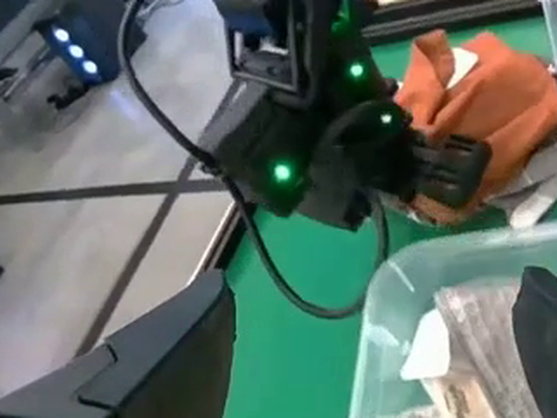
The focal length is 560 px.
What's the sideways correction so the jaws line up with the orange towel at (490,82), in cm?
13.6 cm right
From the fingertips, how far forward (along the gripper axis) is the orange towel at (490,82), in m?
0.402 m
